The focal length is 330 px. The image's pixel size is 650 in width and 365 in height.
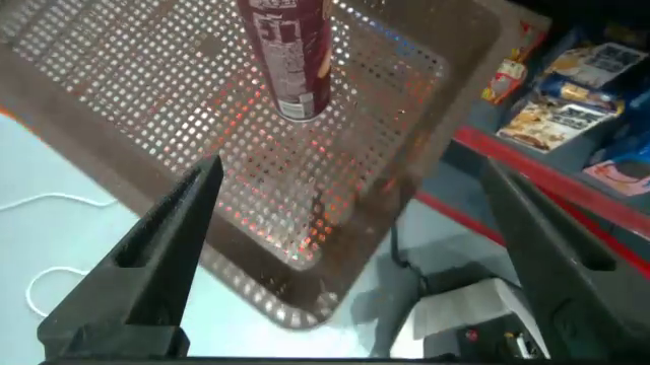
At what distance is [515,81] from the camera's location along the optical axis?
0.603 m

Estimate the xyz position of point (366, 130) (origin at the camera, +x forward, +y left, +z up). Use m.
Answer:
(0.382, -0.044, 0.066)

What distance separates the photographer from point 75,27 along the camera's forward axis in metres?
0.390

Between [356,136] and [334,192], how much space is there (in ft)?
0.225

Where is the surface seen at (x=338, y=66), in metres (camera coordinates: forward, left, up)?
(0.391, -0.013, 0.142)

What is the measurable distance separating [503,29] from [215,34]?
30.9cm

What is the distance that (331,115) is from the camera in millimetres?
384

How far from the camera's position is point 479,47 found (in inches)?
13.73

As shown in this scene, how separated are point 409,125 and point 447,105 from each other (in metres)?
0.066

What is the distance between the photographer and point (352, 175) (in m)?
0.375

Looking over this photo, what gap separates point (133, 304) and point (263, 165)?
1.019ft

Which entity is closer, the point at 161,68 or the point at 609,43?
the point at 161,68

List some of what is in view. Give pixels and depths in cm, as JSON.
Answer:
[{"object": "can", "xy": [289, 56], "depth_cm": 26.0}]

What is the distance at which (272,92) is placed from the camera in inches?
13.20

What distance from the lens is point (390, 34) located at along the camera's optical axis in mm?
395

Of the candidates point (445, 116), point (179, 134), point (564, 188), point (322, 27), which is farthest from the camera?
point (564, 188)

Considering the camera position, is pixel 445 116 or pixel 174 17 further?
pixel 174 17

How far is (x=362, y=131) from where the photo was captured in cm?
38.2
